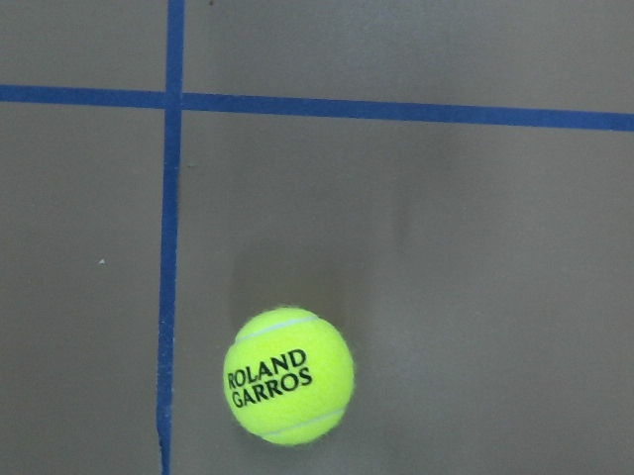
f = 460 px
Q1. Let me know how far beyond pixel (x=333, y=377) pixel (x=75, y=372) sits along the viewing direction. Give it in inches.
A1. about 2.5 inches

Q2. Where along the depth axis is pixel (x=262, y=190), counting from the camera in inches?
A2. about 10.8 inches

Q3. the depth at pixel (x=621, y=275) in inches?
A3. about 10.7 inches

